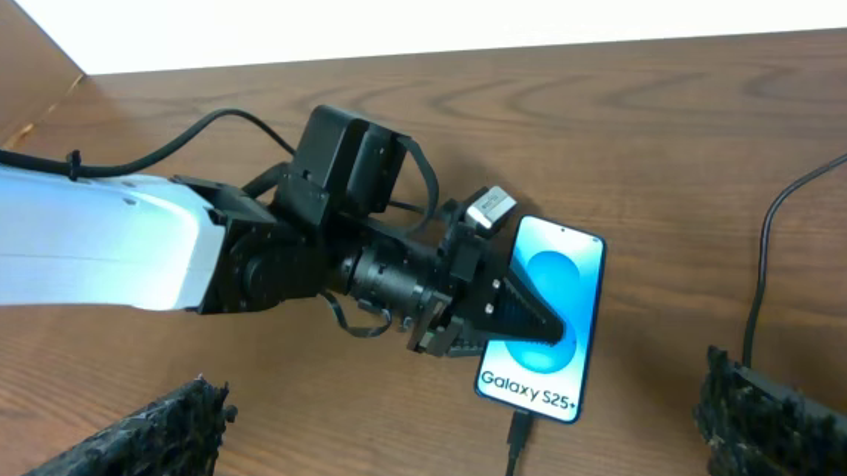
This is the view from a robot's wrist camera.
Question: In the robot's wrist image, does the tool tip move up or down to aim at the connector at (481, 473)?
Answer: down

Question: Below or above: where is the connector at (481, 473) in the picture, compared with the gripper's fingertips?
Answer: below

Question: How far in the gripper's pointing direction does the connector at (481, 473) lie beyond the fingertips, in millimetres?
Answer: 160 mm

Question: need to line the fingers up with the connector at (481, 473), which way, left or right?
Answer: right

